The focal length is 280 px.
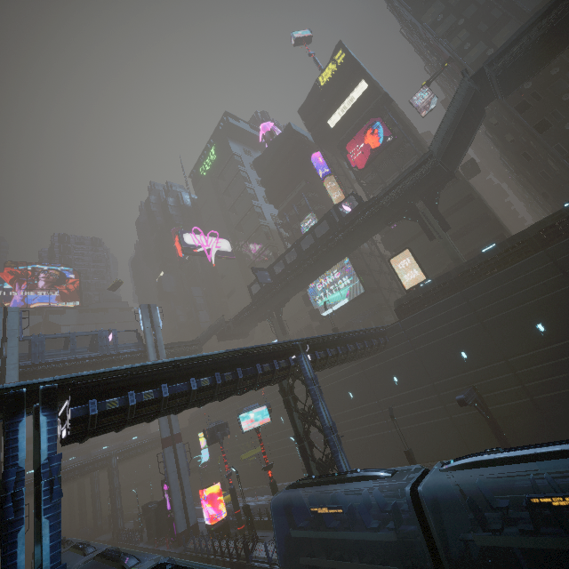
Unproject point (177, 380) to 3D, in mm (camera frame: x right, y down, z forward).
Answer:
(-5010, 4470, 13305)

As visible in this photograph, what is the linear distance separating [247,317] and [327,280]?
14.4m

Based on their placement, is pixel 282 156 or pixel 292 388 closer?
pixel 292 388

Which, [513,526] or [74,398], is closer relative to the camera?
[513,526]

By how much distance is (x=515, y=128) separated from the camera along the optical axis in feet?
107

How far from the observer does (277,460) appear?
38.6 meters

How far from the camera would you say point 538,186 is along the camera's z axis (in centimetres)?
3344

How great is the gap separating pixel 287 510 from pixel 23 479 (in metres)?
11.5

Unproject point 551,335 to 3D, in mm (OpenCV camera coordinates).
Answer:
(18708, 3580, 19922)

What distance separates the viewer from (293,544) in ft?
45.7

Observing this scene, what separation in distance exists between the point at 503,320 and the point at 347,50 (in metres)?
47.0

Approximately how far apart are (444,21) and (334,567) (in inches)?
2045

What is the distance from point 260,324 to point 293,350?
47.6 metres

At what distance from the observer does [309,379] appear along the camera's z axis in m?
18.4

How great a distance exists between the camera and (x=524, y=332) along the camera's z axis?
2094 cm

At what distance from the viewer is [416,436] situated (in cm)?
2616

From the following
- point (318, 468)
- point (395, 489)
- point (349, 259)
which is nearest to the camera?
point (318, 468)

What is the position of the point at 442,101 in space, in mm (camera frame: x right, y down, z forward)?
(39833, -46117, 71812)

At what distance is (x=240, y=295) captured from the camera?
71.3 m

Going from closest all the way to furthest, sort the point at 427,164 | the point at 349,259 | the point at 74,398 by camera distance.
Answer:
the point at 74,398
the point at 427,164
the point at 349,259

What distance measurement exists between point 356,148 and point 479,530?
141ft

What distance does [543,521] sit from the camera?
8.16m

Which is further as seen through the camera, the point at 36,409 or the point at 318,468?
the point at 318,468
